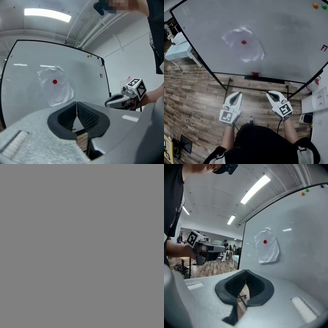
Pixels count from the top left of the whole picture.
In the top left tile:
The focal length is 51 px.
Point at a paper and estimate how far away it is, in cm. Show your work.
Position in the image: (55, 86)
Edge pixels: (41, 87), (67, 79)
Apparent span = √((67 − 41)² + (87 − 79)²) = 27 px
Actual span ≈ 21.4 cm
Distance = focal length × actual span / apparent span = 51 × 21.4 / 27 = 40.4 cm
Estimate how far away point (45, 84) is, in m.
0.347
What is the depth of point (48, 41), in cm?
201.8
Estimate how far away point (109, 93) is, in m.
0.662
